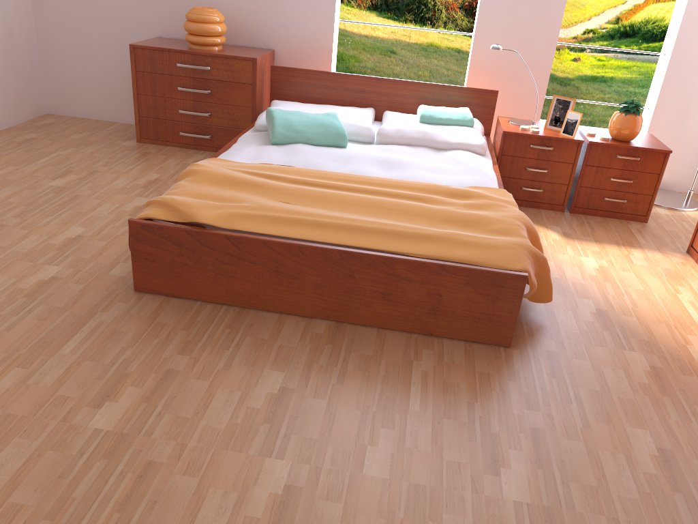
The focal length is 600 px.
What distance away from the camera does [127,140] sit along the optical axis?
4.03m

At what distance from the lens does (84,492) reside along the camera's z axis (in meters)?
1.46

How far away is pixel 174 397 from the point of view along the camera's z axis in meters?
1.79

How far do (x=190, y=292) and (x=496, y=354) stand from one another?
3.76ft

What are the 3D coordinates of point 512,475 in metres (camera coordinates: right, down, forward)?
(0.44, 0.58, 1.63)

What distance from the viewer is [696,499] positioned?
161 cm

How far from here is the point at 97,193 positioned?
316 cm

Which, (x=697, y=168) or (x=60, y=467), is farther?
(x=697, y=168)

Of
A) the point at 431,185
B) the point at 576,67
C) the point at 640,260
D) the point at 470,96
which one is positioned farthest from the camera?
the point at 576,67

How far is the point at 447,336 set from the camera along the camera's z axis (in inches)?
86.6

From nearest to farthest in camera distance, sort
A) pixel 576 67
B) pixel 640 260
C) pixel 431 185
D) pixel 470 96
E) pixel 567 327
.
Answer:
pixel 567 327
pixel 431 185
pixel 640 260
pixel 470 96
pixel 576 67

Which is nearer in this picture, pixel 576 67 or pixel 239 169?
pixel 239 169

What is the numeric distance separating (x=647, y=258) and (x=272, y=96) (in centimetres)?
241

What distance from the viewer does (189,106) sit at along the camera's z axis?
3845 millimetres

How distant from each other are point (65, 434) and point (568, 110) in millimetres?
2903

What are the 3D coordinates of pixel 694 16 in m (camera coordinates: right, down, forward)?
(2.05, -1.45, 3.59)

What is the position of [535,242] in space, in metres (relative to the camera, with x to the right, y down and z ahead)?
(0.76, -0.08, 2.47)

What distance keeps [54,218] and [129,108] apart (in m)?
1.76

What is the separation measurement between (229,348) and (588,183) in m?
2.34

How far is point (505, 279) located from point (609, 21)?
14.2ft

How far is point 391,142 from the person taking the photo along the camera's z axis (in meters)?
3.31

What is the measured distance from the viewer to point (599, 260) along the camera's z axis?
9.61 feet

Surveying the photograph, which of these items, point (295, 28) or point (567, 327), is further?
point (295, 28)
